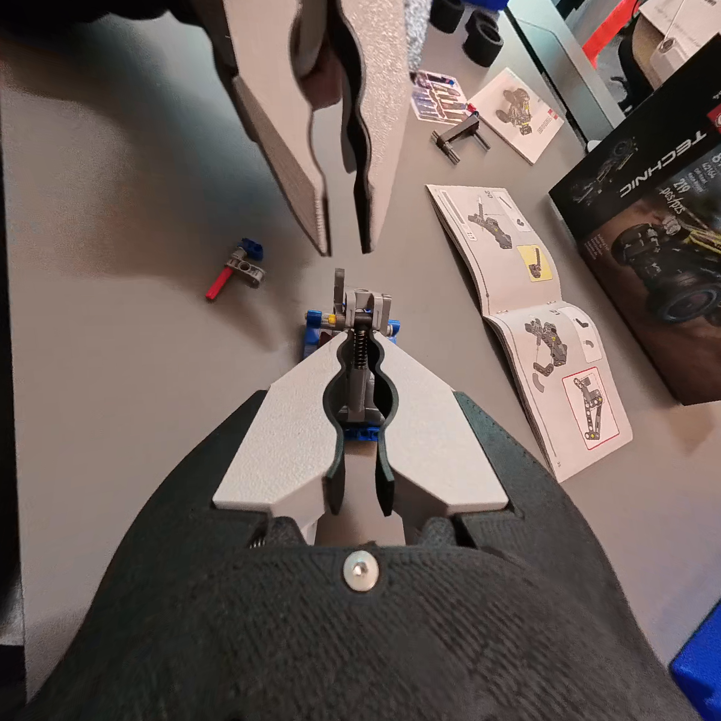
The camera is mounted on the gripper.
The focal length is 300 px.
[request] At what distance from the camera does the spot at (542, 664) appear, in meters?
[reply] 0.041
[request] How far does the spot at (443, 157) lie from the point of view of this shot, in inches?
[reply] 11.8
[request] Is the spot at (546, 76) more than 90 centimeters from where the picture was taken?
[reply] no
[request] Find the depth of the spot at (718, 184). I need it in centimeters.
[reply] 23.0
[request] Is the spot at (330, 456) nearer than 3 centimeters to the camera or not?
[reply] no
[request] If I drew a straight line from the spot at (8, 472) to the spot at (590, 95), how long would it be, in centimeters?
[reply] 78.0
